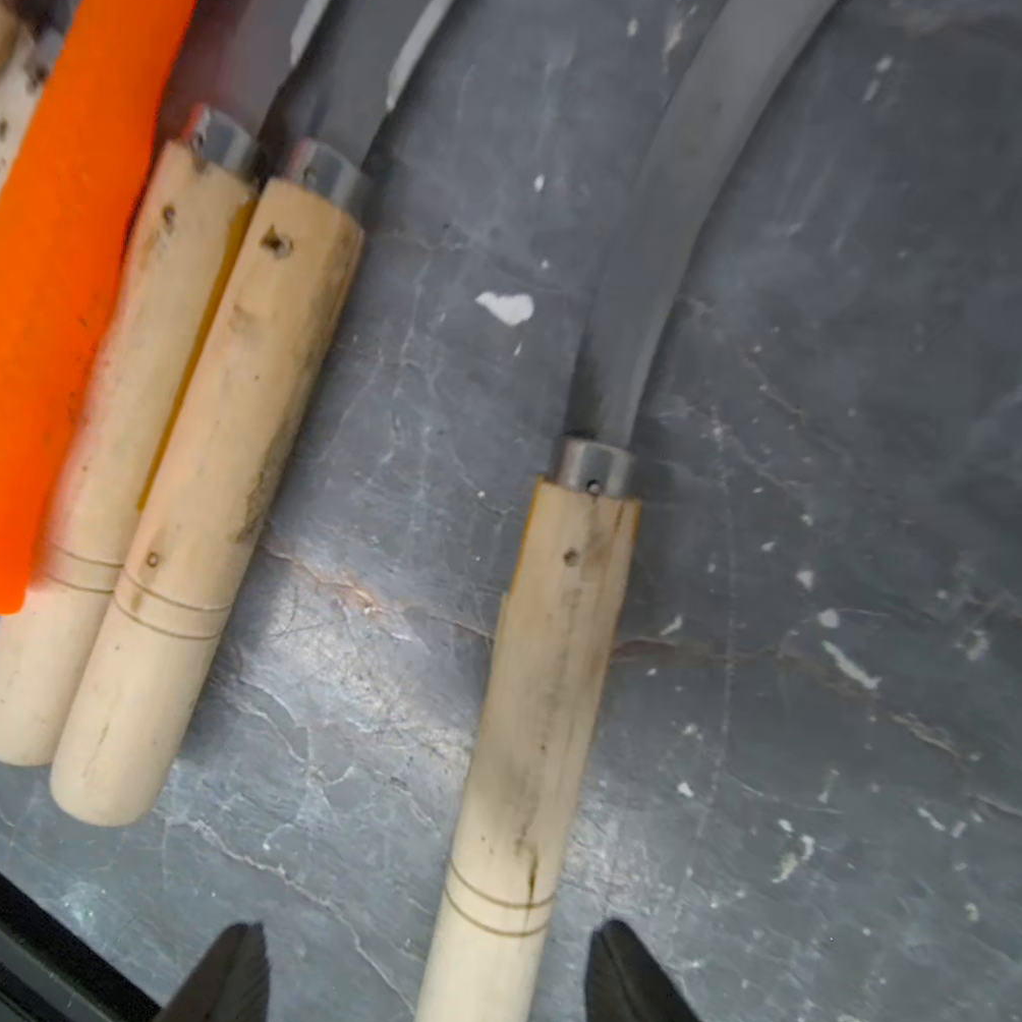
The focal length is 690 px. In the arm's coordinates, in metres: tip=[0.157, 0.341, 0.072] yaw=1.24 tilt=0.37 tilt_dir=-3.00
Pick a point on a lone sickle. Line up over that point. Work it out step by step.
Lone sickle: pixel (536, 701)
Where the gripper would land: (470, 812)
Offset right in the image ~ 0.012 m
Offset up in the image ~ 0.022 m
Image right, in the arm's axes = (cos(yaw), sin(yaw)) = (cos(1.24), sin(1.24)) = (0.325, 0.946)
Image up, in the arm's axes = (-sin(yaw), cos(yaw)) = (-0.946, 0.325)
Move = offset right * image right + offset up * image up = 0.012 * (0.325, 0.946) + 0.022 * (-0.946, 0.325) = (-0.017, 0.019) m
Goal = tip + move = (0.157, 0.341) + (-0.017, 0.019) = (0.140, 0.360) m
Length of the move = sqrt((-0.017)**2 + 0.019**2) = 0.025 m
Lined up already (within 0.02 m)? 0.025 >= 0.02, so no
